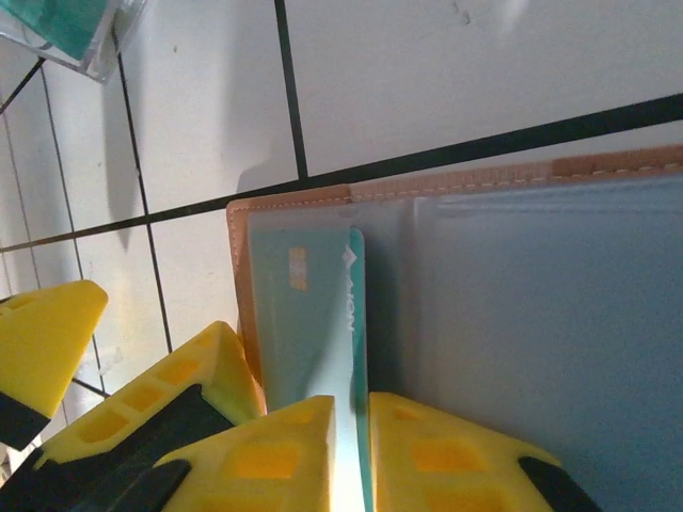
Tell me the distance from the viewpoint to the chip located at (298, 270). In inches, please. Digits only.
4.3
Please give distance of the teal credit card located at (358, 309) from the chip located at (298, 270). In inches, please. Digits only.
0.9
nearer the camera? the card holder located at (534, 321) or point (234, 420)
card holder located at (534, 321)
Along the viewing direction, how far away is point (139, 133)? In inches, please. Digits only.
7.0
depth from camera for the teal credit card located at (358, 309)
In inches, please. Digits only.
3.7
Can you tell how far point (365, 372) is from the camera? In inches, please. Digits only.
3.7
